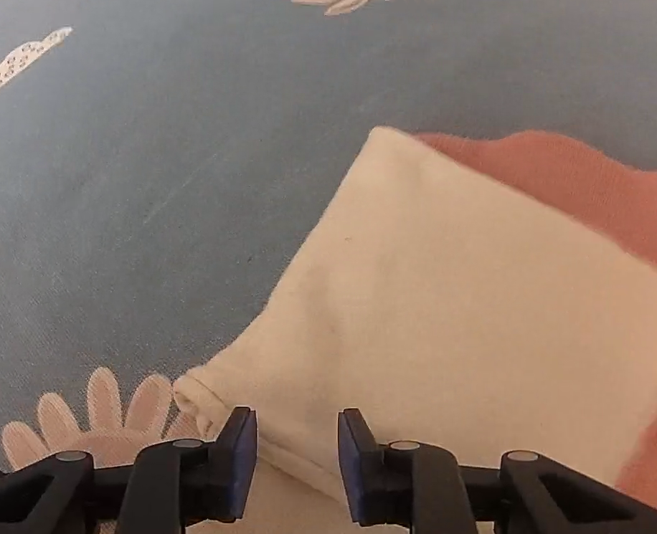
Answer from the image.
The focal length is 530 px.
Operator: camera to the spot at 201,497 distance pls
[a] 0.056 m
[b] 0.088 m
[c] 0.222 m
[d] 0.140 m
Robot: [b] 0.088 m
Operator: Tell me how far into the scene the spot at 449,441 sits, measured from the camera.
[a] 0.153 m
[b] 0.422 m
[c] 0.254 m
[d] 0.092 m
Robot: [a] 0.153 m
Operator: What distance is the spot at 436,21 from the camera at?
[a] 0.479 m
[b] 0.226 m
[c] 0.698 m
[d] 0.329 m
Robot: [d] 0.329 m
